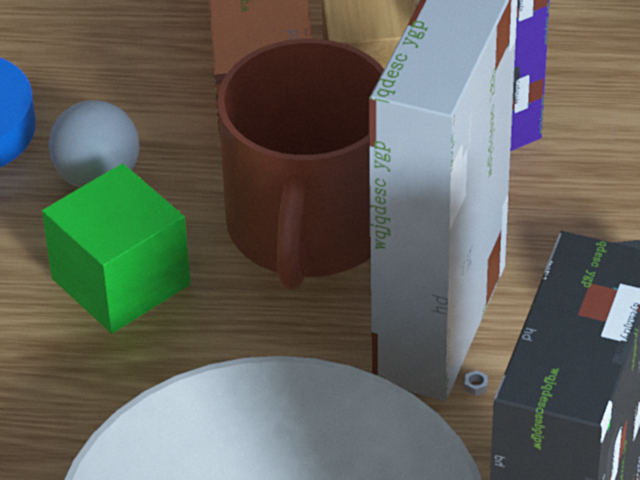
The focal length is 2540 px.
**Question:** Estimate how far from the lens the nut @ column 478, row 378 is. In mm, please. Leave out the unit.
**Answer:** 1127

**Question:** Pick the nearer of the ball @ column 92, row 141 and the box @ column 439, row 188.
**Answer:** box

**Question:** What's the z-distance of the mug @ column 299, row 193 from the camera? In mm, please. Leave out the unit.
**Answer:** 1118

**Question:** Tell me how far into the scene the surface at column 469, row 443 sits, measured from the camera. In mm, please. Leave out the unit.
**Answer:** 1104

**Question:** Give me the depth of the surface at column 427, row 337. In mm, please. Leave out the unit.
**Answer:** 1094

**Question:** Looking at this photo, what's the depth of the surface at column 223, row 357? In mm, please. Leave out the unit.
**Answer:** 1142

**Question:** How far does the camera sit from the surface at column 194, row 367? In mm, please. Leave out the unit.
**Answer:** 1138

